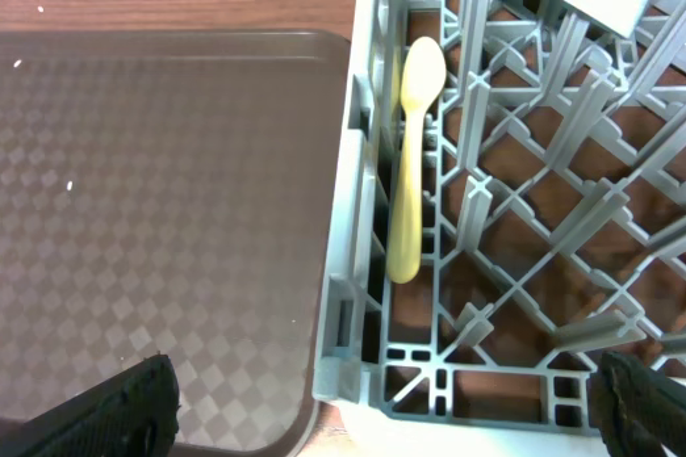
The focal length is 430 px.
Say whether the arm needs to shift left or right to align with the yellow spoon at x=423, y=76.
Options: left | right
right
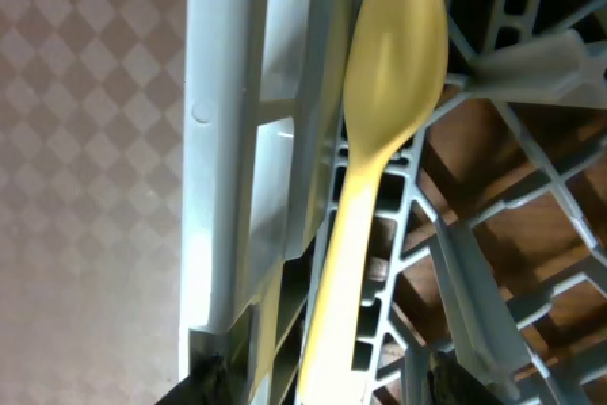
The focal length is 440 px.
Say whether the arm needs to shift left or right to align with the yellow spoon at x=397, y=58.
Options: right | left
right
